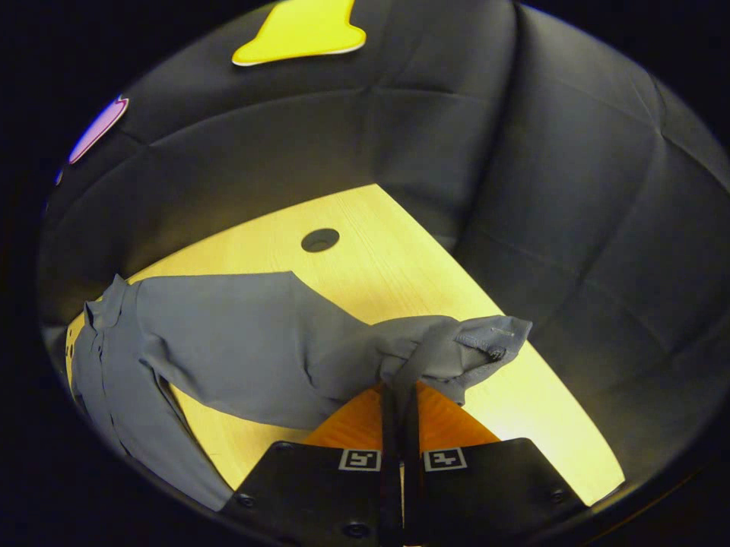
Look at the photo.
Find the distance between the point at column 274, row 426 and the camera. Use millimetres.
roughly 159 millimetres
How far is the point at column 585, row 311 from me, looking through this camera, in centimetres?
roughly 35.2 centimetres
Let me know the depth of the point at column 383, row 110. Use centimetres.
roughly 31.1 centimetres
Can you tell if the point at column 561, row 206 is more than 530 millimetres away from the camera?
no
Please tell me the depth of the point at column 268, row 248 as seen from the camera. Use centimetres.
roughly 35.6 centimetres
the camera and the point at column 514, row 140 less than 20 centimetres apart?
no
